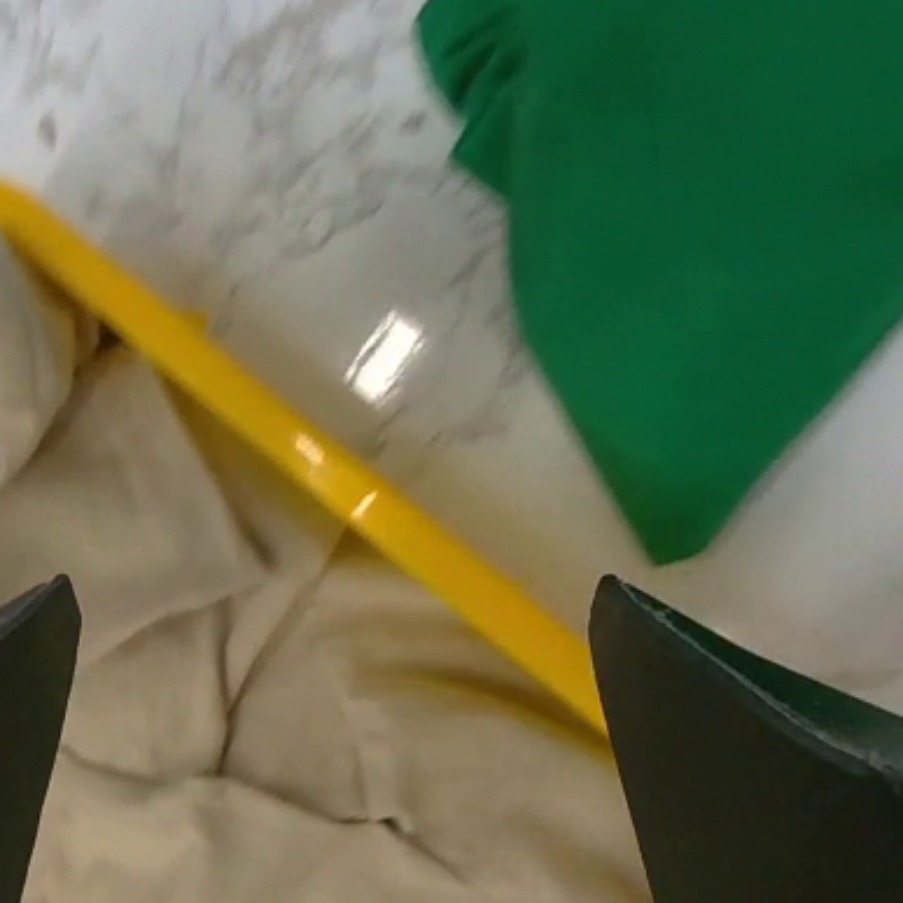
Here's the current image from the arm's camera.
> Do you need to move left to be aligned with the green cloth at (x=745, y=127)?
Nope.
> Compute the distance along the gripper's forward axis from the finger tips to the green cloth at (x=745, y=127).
104 mm.
